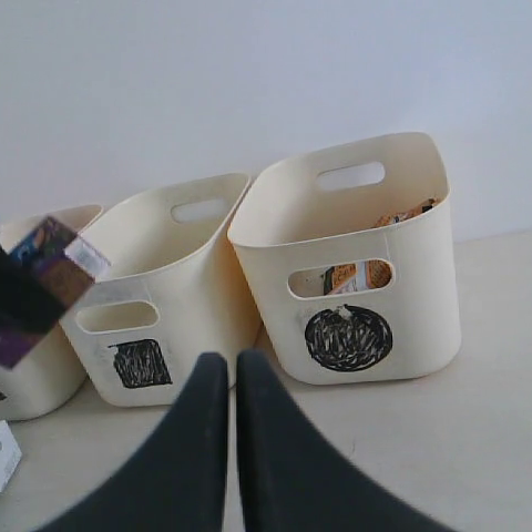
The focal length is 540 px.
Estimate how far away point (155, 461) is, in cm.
7.4
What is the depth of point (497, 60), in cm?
54.2
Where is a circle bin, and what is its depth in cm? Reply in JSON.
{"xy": [296, 229], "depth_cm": 63.4}
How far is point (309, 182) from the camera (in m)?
0.63
